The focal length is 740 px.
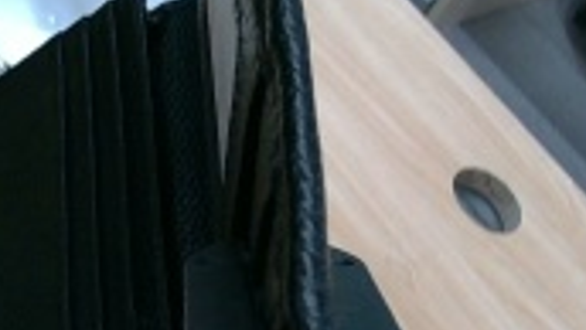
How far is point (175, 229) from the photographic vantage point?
0.147 metres

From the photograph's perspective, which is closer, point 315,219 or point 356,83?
point 315,219

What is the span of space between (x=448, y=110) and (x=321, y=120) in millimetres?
104

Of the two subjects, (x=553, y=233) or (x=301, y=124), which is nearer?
(x=301, y=124)

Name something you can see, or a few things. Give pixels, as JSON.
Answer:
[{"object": "wallet", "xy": [270, 103]}]

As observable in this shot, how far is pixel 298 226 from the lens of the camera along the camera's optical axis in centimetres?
7.4

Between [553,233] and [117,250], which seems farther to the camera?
[553,233]

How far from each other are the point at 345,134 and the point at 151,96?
301 millimetres

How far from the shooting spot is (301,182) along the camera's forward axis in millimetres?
75

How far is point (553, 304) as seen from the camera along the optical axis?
44.3 centimetres

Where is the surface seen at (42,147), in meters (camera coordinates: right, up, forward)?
(-0.067, 0.005, 0.193)

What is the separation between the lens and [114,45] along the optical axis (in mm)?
180

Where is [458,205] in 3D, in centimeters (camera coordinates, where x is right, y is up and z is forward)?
(9.8, -2.6, 46.1)

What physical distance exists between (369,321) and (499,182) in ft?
1.393

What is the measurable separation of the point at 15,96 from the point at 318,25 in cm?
32.7

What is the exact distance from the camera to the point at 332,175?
43.1 cm

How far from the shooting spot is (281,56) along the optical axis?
0.263ft

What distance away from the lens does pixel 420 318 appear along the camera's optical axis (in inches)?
15.47
